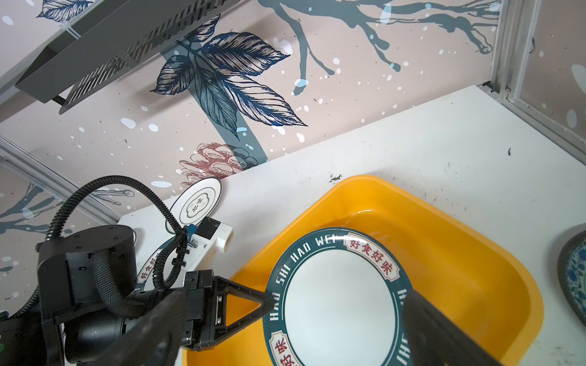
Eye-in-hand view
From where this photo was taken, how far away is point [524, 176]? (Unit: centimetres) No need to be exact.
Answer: ~31 centimetres
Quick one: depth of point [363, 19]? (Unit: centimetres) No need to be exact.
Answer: ~42 centimetres
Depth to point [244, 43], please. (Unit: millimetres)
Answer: ~451 millimetres
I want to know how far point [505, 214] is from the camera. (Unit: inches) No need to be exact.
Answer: ~12 inches
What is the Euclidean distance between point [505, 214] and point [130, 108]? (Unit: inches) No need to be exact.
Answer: ~30 inches
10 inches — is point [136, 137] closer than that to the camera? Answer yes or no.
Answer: No
